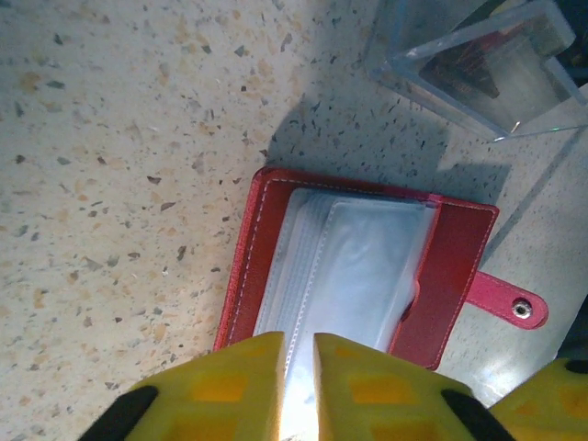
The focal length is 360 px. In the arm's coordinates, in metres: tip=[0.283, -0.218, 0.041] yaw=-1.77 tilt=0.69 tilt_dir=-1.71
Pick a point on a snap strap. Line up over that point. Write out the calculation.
Snap strap: at (511, 303)
Going straight down, the gripper lands at: (253, 309)
Error right in the picture ~ 0.157 m
Error up in the picture ~ -0.062 m
Picture right, in the arm's axes = (cos(yaw), sin(yaw)) = (cos(-1.77), sin(-1.77)) = (-0.198, -0.980)
Picture up, in the arm's axes = (-sin(yaw), cos(yaw)) = (0.980, -0.198)
Move = error right * picture right + error up * picture up = 0.157 * (-0.198, -0.980) + (-0.062) * (0.980, -0.198) = (-0.092, -0.142) m
Goal = tip + move = (0.283, -0.218) + (-0.092, -0.142) = (0.191, -0.360) m
Length of the move = sqrt((-0.092)**2 + (-0.142)**2) = 0.169 m
Already lined up (within 0.02 m)? 0.169 >= 0.02, so no
